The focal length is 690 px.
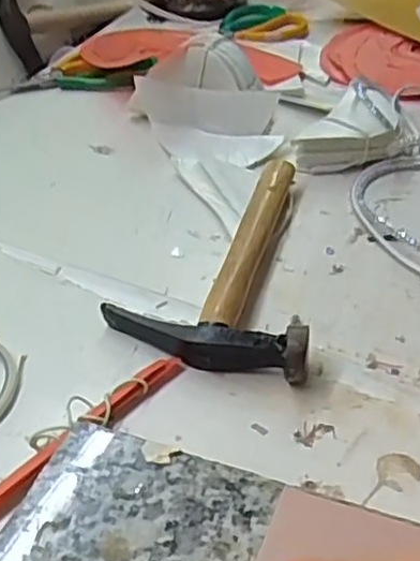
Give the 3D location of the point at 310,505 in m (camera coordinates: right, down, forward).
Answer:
(0.050, 0.112, 0.328)

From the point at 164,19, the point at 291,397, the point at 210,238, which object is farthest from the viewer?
the point at 164,19

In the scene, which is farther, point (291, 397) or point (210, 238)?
point (210, 238)

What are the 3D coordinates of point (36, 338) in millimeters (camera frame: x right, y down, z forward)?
(-113, 40, 456)

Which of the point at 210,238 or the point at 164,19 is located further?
the point at 164,19

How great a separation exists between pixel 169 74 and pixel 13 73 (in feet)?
0.81

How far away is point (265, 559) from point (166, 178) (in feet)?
1.27

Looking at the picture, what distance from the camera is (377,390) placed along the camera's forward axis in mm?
422

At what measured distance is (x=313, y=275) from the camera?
519 mm

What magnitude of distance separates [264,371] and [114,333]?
105mm

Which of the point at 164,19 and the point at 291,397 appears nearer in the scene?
the point at 291,397

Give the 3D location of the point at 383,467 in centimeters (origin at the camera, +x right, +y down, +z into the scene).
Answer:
(9.8, 10.6, 37.6)

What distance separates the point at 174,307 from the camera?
483 millimetres

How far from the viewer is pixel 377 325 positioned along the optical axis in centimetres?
47.0

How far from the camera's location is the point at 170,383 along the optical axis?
42.0 cm

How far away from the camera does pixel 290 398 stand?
1.368ft

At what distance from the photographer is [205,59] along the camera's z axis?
66.1 cm

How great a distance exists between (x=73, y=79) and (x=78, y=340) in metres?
0.38

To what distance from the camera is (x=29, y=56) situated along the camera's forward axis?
83.8cm

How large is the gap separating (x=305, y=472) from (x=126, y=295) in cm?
19.1

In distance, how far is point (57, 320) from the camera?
1.548 feet

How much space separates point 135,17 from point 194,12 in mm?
80

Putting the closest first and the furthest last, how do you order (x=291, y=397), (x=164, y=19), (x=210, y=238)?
(x=291, y=397) → (x=210, y=238) → (x=164, y=19)
